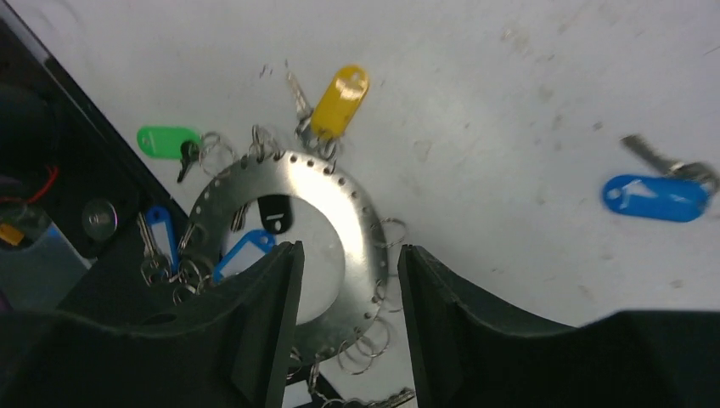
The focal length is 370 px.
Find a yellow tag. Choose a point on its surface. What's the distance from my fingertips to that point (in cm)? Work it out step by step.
Where the fingertips would meet: at (349, 248), depth ≈ 14.9 cm
Yellow tag: at (340, 101), depth ≈ 22.4 cm
Ahead = object depth - fingertip depth = 22.4 - 14.9 = 7.5 cm
Right of the fingertips ≈ -0.7 cm
Down from the fingertips ≈ -8.0 cm
Straight-line distance = sqrt(ahead^2 + right^2 + down^2) = sqrt(7.5^2 + (-0.7)^2 + (-8.0)^2) = 11.0 cm
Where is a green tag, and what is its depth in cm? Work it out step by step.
Position in the image: (160, 139)
Edges: (168, 158), (169, 126)
Apparent size = sqrt((169 - 168)^2 + (158 - 126)^2) = 32 px
Physical size ≈ 2.2 cm
Distance = focal length * physical size / apparent size = 370 * 2.2 / 32 = 25.4 cm
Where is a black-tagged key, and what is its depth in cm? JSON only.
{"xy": [188, 148], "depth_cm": 25.1}
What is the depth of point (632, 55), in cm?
19.5
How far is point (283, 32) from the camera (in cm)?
23.4
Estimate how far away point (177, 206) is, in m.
0.26
